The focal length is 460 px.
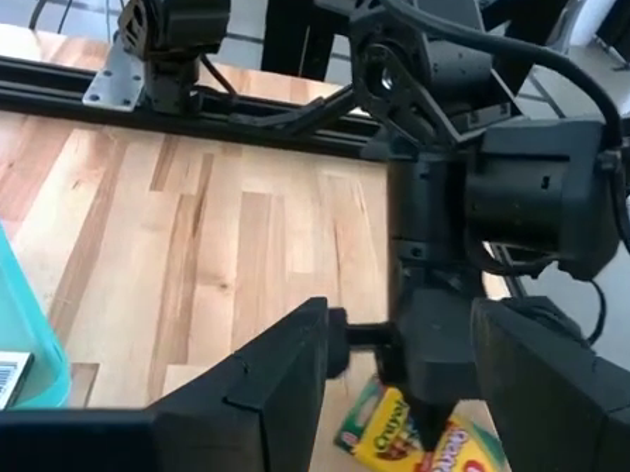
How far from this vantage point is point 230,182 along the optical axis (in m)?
0.486

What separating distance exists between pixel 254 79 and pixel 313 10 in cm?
24.8

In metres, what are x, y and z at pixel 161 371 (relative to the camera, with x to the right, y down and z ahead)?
(-0.108, 0.096, 0.333)

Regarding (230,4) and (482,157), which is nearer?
(482,157)

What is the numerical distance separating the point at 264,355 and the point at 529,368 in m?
0.044

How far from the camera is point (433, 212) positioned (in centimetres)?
26.5

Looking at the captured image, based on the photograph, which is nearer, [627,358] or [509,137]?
[509,137]

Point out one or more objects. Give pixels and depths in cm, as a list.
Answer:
- box [416, 444]: 32.7 cm

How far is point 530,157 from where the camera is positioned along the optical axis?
22.5 cm

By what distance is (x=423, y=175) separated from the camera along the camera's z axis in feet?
0.862

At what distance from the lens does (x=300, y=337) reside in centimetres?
8.3

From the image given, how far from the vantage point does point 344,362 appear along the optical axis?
0.959ft

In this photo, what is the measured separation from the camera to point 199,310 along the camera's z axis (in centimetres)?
37.3

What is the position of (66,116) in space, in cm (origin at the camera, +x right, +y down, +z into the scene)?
(-25.7, -12.5, 49.9)

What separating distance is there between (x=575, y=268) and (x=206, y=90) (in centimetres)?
43.7

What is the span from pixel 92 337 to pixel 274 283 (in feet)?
0.468

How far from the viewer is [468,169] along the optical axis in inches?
9.66

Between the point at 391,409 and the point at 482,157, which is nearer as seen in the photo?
the point at 482,157
